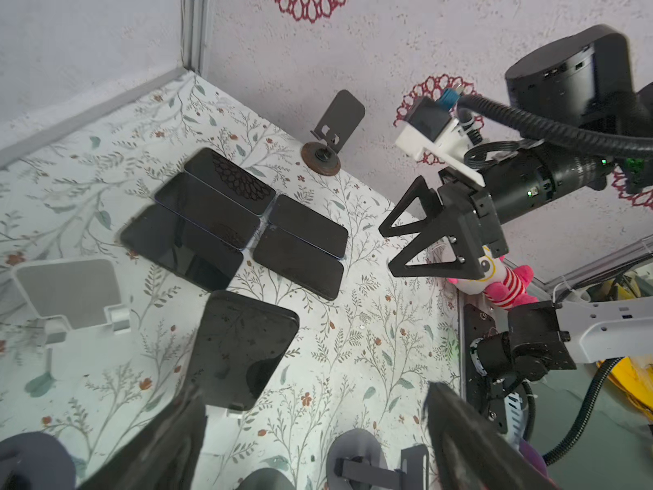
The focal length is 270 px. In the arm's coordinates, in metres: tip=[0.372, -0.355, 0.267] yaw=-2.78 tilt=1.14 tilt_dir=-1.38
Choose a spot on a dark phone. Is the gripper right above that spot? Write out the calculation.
Dark phone: pixel (184, 194)
Where the gripper would land: (228, 442)
Gap right in the picture ≈ -0.121 m
Gap up in the picture ≈ 0.288 m
Picture right, in the arm's axes = (cos(yaw), sin(yaw)) = (cos(-2.78), sin(-2.78)) = (-0.935, -0.354)
Picture up, in the arm's axes = (-sin(yaw), cos(yaw)) = (0.354, -0.935)
Move = gap right × picture right + gap up × picture up = -0.121 × (-0.935, -0.354) + 0.288 × (0.354, -0.935) = (0.215, -0.226) m
Goal = tip + move = (0.372, -0.355) + (0.215, -0.226) = (0.587, -0.581) m
Length of the move = √(0.215² + (-0.226)²) = 0.312 m
Lined up (within 0.02 m)? 0.312 ≥ 0.02, so no
